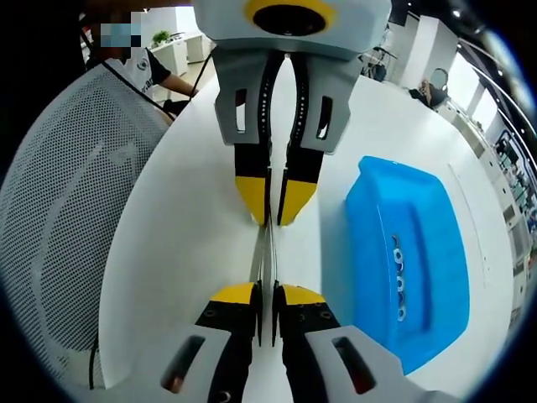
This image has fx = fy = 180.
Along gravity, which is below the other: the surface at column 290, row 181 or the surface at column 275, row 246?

It's the surface at column 275, row 246.

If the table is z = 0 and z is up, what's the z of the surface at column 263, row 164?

Its height is 2.2 in.

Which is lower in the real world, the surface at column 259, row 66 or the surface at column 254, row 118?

The surface at column 254, row 118 is lower.

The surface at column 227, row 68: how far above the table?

Its height is 4.3 in.

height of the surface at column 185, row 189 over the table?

Its height is 0.0 in.

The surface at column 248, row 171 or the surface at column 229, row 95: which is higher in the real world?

It's the surface at column 229, row 95.

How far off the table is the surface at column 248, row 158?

Its height is 2.3 in.

